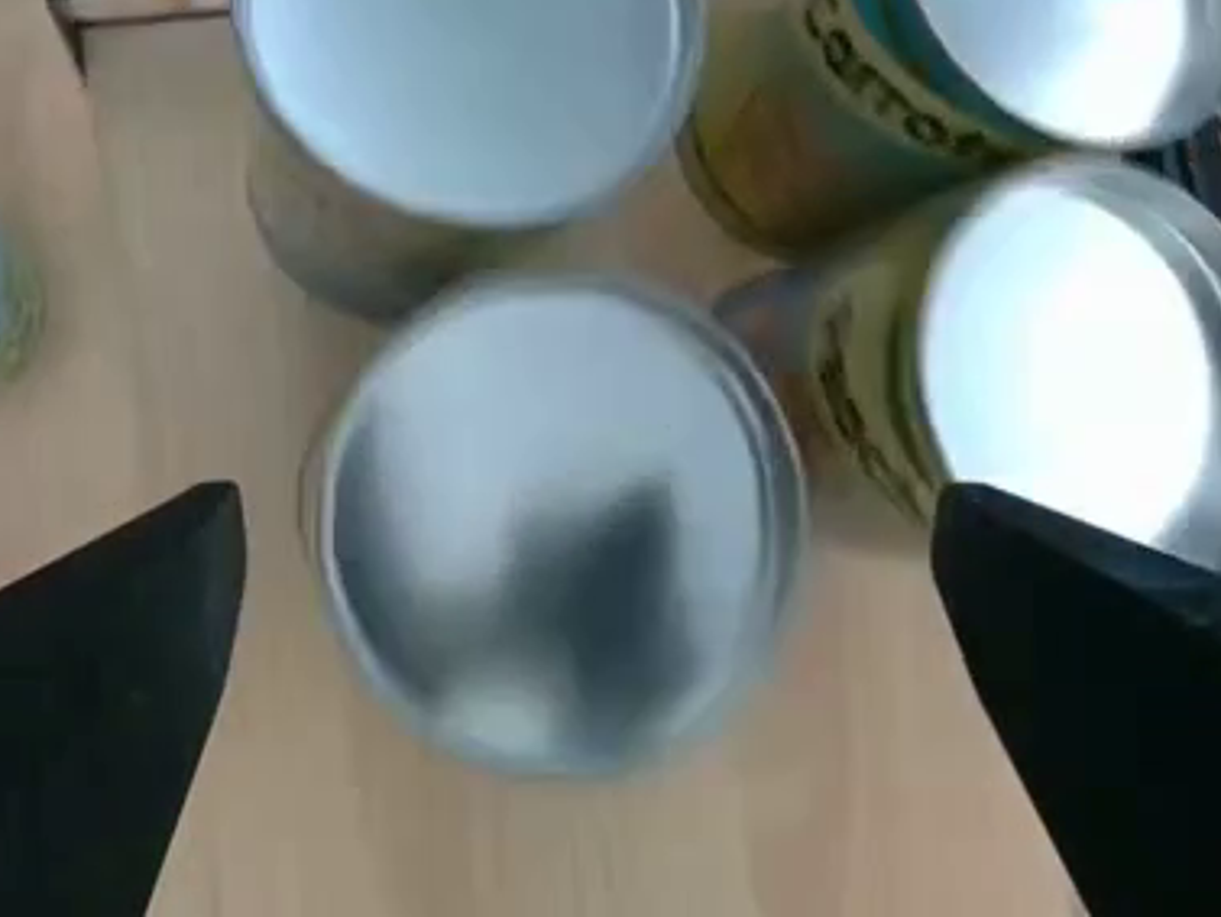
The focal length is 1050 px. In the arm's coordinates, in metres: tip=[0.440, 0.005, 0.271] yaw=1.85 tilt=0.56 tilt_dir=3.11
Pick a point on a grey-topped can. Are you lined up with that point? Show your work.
Grey-topped can: pixel (555, 494)
Spot straight below the gripper: (524, 519)
Gap right in the picture ~ 0.004 m
Gap up in the picture ~ 0.004 m
Picture right, in the arm's axes = (cos(yaw), sin(yaw)) = (cos(1.85), sin(1.85)) = (-0.276, 0.961)
Picture up, in the arm's axes = (-sin(yaw), cos(yaw)) = (-0.961, -0.276)
Move = gap right * picture right + gap up * picture up = 0.004 * (-0.276, 0.961) + 0.004 * (-0.961, -0.276) = (-0.005, 0.003) m
Target = tip + move = (0.440, 0.005) + (-0.005, 0.003) = (0.435, 0.008) m
Distance to move = sqrt((-0.005)**2 + 0.003**2) = 0.006 m
Lined up (within 0.02 m)? 0.006 < 0.02, so yes
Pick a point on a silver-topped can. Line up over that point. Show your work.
Silver-topped can: pixel (1038, 351)
Spot straight below the gripper: (524, 519)
Gap right in the picture ~ 0.079 m
Gap up in the picture ~ 0.026 m
Picture right, in the arm's axes = (cos(yaw), sin(yaw)) = (cos(1.85), sin(1.85)) = (-0.276, 0.961)
Picture up, in the arm's axes = (-sin(yaw), cos(yaw)) = (-0.961, -0.276)
Move = gap right * picture right + gap up * picture up = 0.079 * (-0.276, 0.961) + 0.026 * (-0.961, -0.276) = (-0.047, 0.069) m
Target = tip + move = (0.440, 0.005) + (-0.047, 0.069) = (0.393, 0.074) m
Distance to move = sqrt((-0.047)**2 + 0.069**2) = 0.083 m
Lined up before moving (within 0.02 m)? 0.083 >= 0.02, so no
